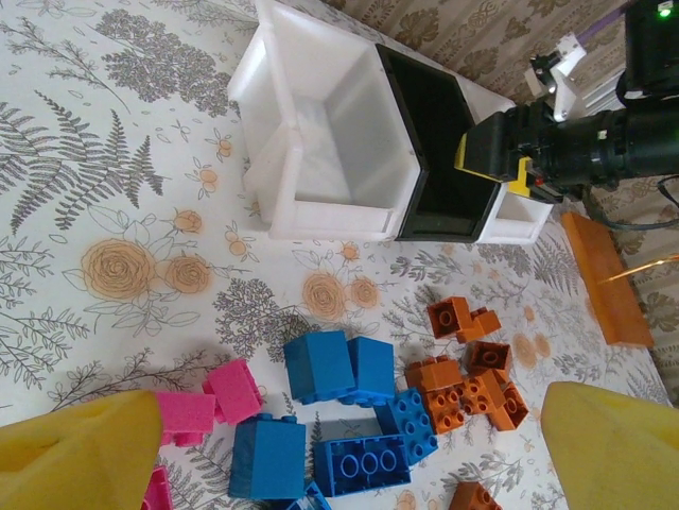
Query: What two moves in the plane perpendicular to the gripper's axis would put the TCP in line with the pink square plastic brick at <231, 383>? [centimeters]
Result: 6cm left, 9cm down.
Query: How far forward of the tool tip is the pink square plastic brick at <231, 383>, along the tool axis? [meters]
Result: 0.11m.
